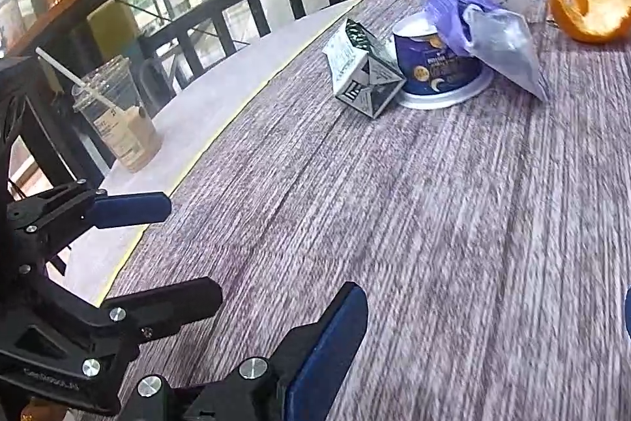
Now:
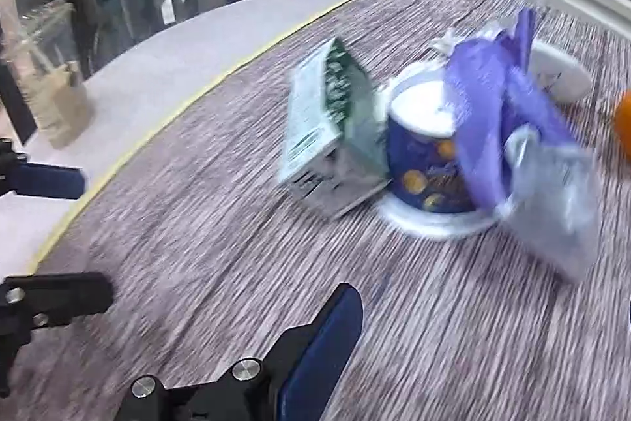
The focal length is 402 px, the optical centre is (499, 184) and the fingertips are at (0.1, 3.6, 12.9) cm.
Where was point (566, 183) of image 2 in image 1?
[505, 28]
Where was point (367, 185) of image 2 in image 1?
[391, 83]
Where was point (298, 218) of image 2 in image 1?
[350, 124]
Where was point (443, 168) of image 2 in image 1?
[437, 56]
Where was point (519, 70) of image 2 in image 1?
out of view
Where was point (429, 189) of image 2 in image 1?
[432, 75]
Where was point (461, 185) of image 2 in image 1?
[451, 63]
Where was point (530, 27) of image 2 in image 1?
out of view
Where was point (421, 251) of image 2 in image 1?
[437, 114]
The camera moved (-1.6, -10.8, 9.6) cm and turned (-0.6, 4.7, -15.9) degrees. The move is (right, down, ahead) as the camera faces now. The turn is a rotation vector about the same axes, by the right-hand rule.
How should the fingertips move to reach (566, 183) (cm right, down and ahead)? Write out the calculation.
In image 1: (505, 28)
Lens distortion: too large to triangulate
Estimated depth ~ 15.9 cm
Right of the camera = (x - centre x) * depth / focal length = (566 - 499) * 15.9 / 402 = 2.6 cm
Down from the camera = (y - centre y) * depth / focal length = (183 - 184) * 15.9 / 402 = 0.0 cm
From the fingertips = (right, down, depth) - fingertips = (2.6, 0.0, 15.9) - (0.1, 3.6, 12.9) = (2.5, -3.6, 3.0) cm
Would closing now pinch that exact spot? no
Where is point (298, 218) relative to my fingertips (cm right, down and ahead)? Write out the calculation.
In image 1: (350, 124)
Lens distortion: too large to triangulate
Estimated depth ~ 21.1 cm
Right of the camera ~ -11.6 cm
Down from the camera ~ 1.9 cm
From the fingertips = (right, down, depth) - fingertips = (-11.6, 1.9, 21.1) - (0.1, 3.6, 12.9) = (-11.7, -1.7, 8.2) cm
Would closing now pinch that exact spot? no
